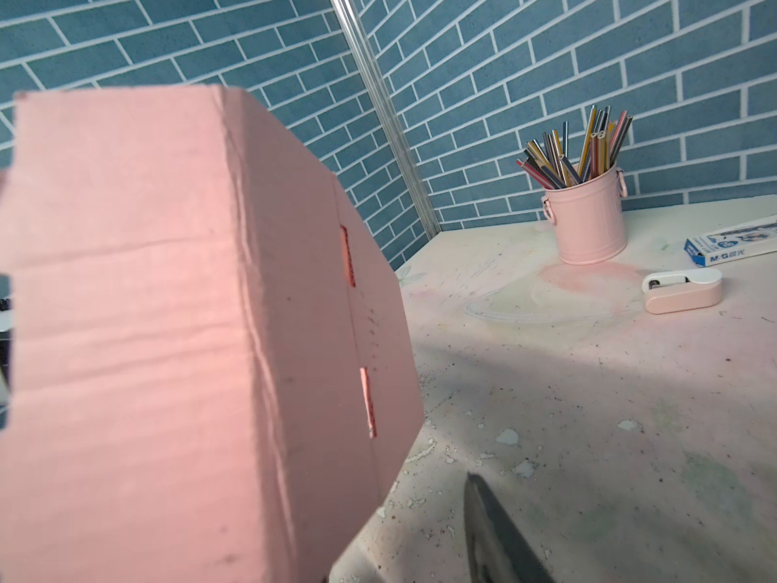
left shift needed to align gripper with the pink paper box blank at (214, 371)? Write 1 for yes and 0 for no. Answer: 1
